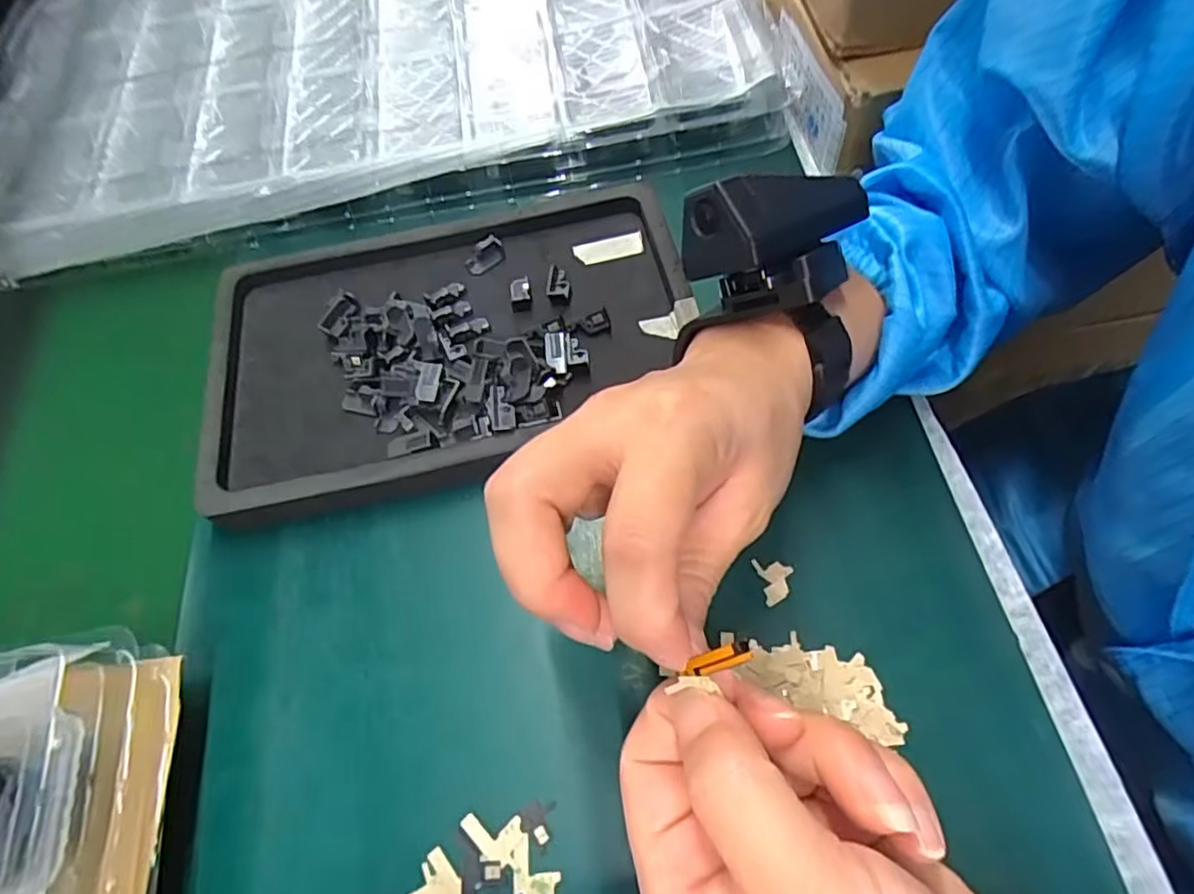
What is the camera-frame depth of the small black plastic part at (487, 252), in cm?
35.5
